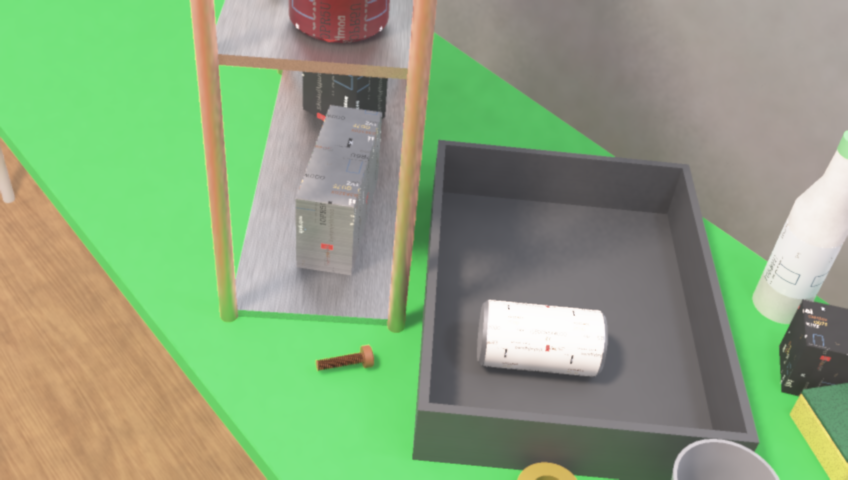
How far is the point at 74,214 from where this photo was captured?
1073mm

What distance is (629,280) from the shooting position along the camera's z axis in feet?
3.487

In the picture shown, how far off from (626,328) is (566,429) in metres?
0.220

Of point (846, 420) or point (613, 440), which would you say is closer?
point (613, 440)

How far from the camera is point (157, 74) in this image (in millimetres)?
1297

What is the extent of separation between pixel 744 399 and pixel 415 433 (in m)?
0.301

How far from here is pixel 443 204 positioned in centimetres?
113.5

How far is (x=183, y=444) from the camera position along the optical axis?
189.1cm

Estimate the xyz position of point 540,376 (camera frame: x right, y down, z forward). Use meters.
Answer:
(0.118, 0.138, 0.947)

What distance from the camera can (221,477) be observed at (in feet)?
6.044

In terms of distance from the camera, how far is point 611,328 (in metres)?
1.005

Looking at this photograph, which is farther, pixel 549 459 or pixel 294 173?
pixel 294 173

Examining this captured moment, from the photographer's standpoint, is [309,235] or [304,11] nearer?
[304,11]

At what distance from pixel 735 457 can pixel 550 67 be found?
941 millimetres

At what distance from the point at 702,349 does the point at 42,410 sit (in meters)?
1.455

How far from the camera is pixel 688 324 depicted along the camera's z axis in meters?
1.019

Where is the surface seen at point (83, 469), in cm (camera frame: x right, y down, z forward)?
(-66.6, 44.9, 183.0)

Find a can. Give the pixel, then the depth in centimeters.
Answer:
(542, 338), 90.8 centimeters
